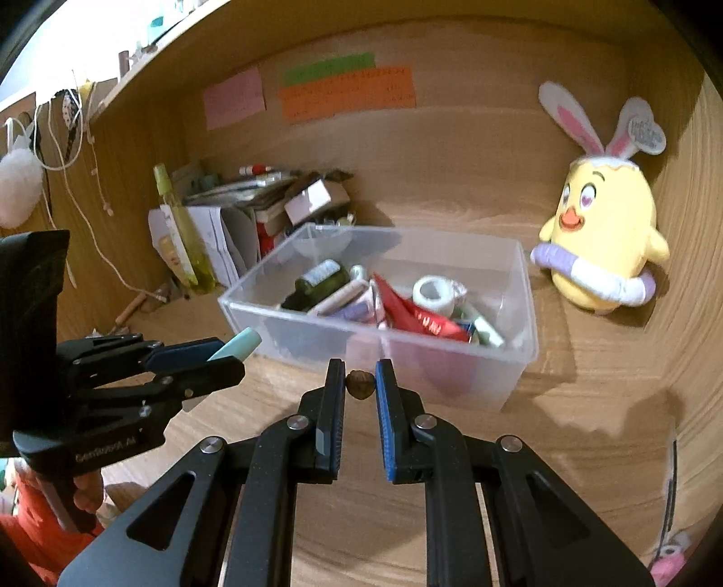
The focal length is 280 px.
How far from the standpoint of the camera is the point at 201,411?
23.1 cm

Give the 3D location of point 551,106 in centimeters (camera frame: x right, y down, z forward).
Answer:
(24.2, -24.0, 21.8)

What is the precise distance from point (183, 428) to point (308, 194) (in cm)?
32.9

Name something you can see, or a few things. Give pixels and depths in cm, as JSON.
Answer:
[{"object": "dark green bottle", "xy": [319, 282], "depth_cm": 30.1}, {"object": "yellow-green spray bottle", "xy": [183, 235], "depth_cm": 35.2}, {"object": "white tape roll", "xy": [434, 291], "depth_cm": 25.1}, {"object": "red packet", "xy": [420, 316], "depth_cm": 21.8}]

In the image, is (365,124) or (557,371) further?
(365,124)

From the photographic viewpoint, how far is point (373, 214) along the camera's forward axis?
1.409 ft

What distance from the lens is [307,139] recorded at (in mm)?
384

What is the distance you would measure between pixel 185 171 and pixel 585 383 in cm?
66.2

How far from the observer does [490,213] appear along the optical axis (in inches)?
14.16

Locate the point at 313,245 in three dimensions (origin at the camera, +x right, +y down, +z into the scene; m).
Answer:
(-0.056, -0.071, 0.357)

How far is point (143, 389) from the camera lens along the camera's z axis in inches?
3.89

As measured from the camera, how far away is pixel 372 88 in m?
0.306

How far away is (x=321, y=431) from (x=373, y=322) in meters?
0.206

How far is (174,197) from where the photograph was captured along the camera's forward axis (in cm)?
32.4

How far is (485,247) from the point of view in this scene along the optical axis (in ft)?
0.892

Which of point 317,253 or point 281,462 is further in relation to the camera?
point 317,253

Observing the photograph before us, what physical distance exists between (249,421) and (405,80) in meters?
0.438

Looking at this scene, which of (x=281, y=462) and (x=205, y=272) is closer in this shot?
(x=281, y=462)
